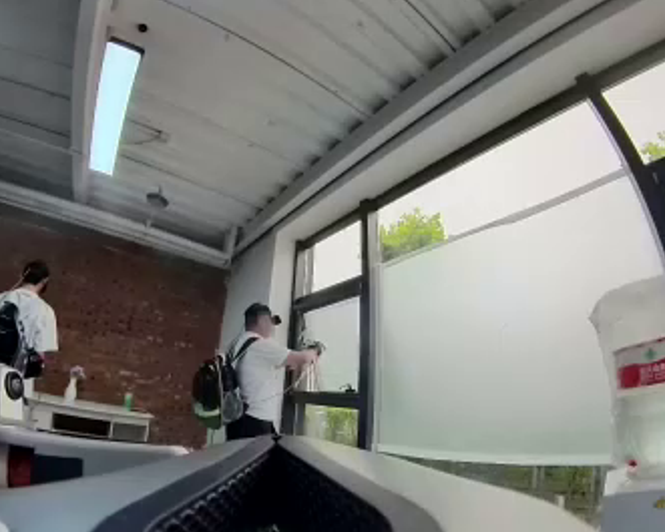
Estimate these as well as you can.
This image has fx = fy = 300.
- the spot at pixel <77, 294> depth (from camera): 226.8 cm.
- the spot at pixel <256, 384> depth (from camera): 162.3 cm.
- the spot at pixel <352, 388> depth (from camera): 198.0 cm.
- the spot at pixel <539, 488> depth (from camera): 102.2 cm.
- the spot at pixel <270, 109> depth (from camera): 187.6 cm.
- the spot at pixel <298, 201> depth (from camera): 252.5 cm.
